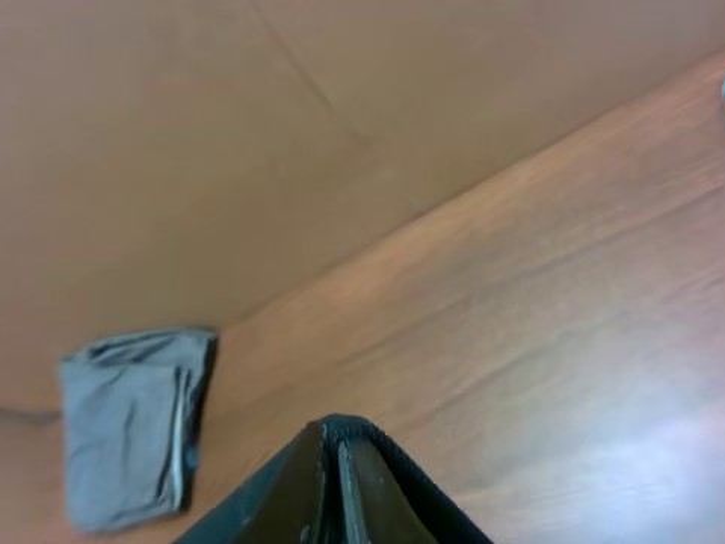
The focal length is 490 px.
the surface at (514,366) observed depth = 568 mm
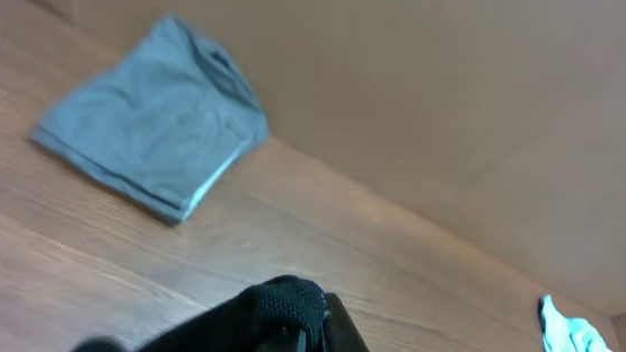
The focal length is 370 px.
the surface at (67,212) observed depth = 520 mm
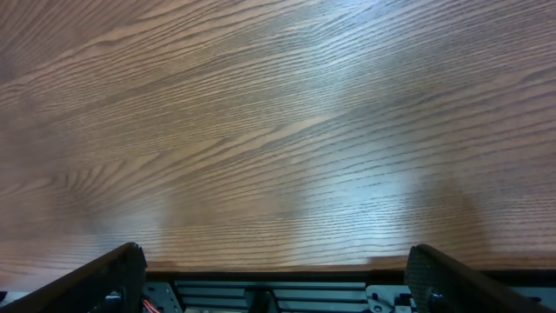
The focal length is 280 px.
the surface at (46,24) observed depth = 377 mm
